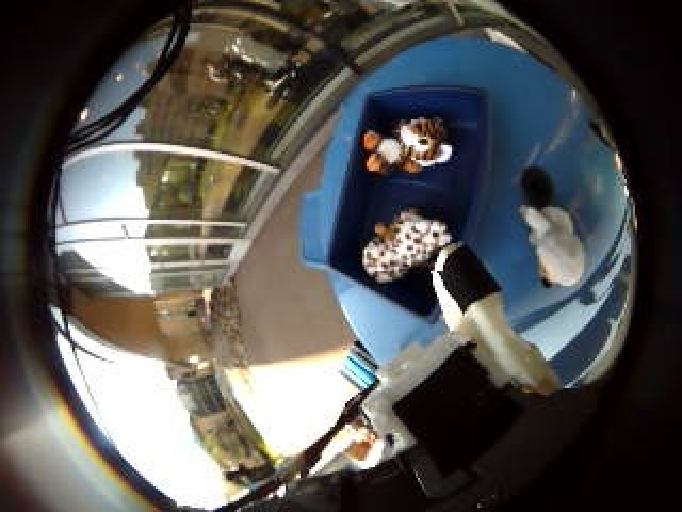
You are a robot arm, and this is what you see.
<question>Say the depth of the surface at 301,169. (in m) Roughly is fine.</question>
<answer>1.65m.</answer>
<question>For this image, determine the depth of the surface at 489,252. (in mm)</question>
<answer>Looks like 224mm.</answer>
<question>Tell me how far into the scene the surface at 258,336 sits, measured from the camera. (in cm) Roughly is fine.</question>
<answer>Close to 269cm.</answer>
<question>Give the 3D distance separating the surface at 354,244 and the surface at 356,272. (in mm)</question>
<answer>Just about 77mm.</answer>
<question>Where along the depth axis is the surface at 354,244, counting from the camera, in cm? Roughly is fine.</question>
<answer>Approximately 38cm.</answer>
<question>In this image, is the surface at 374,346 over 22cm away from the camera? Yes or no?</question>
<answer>yes</answer>
